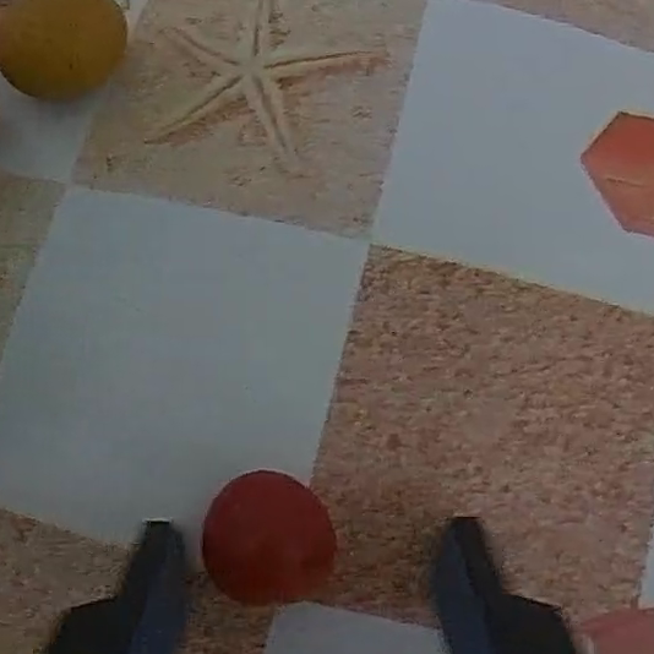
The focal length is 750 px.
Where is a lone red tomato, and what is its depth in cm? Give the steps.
Pixel: (268, 551)
Opposite edges: (200, 538), (337, 538)
Span in pixels = 337 − 200 = 137 px
Physical span ≈ 2.1 cm
Depth = focal length × physical span ÷ span in pixels = 750 × 2.1 ÷ 137 = 11.5 cm
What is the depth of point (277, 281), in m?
0.139
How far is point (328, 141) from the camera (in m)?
0.147
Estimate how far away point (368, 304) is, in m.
0.137
